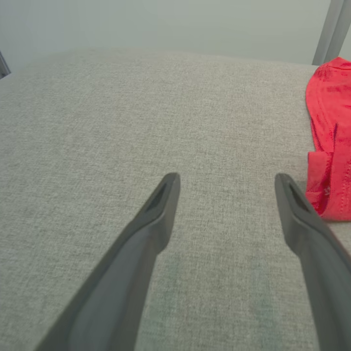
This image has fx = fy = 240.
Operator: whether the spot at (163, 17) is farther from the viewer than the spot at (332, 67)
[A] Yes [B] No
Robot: A
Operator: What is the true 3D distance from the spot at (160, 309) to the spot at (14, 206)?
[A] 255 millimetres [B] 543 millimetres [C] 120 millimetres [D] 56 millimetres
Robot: C
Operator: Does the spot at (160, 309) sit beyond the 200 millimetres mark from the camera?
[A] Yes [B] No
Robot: B
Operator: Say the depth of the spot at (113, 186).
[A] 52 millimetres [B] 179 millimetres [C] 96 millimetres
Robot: B
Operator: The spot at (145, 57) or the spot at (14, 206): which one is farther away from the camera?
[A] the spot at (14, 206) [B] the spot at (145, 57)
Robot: B
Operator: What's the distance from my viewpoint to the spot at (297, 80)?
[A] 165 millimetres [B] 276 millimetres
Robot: B
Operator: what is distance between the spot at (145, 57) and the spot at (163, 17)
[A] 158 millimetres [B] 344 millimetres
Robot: B
